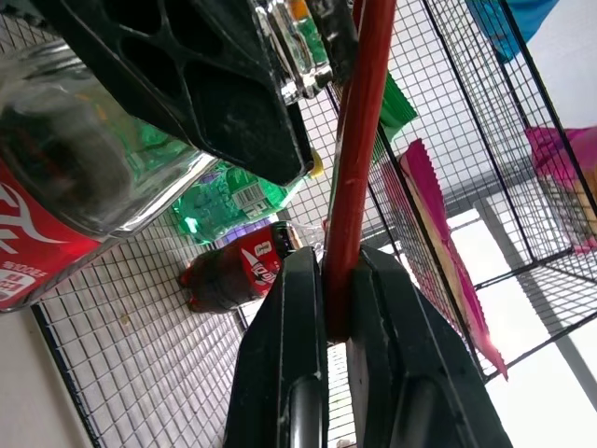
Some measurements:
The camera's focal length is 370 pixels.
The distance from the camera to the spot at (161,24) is 2.4 inches.
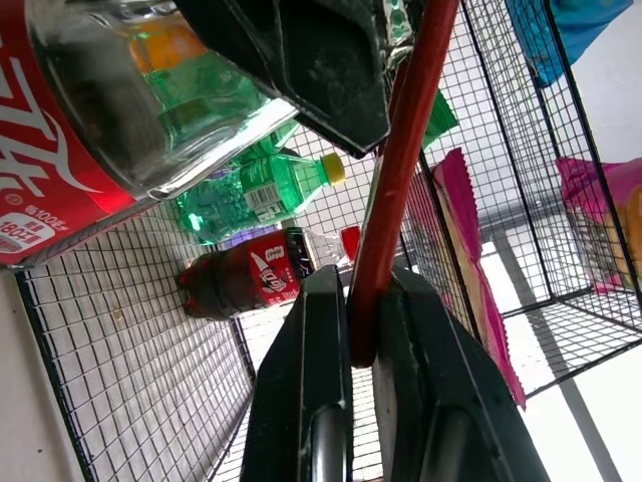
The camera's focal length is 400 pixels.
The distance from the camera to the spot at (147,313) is 10.4 inches.
